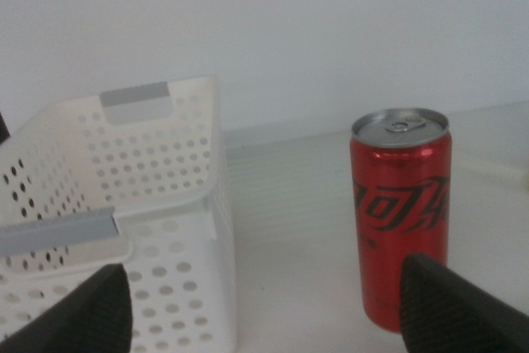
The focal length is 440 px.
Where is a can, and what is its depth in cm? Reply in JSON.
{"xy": [400, 145], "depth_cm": 24.2}
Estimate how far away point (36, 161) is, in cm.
40.8
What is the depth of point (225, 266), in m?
0.286
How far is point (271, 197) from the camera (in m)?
0.499
